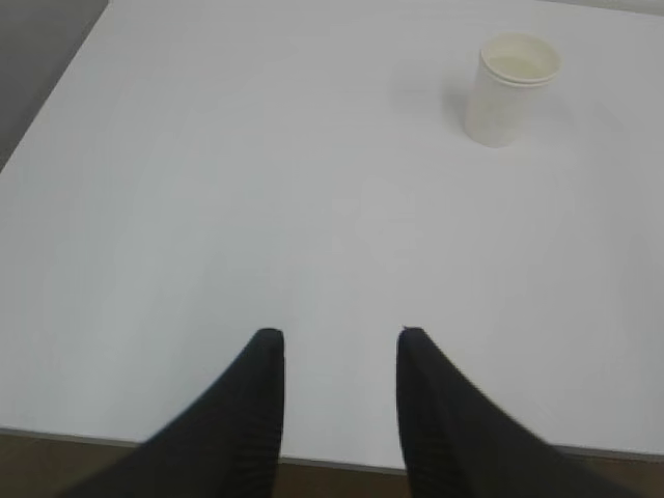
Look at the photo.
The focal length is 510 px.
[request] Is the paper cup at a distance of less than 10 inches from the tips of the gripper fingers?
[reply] No.
